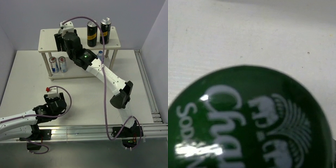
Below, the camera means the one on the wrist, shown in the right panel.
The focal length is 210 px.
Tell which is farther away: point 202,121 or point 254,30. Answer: The farther one is point 254,30.
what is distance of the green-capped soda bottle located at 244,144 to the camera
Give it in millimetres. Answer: The depth is 71 mm.
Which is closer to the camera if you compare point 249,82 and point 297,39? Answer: Point 249,82 is closest.
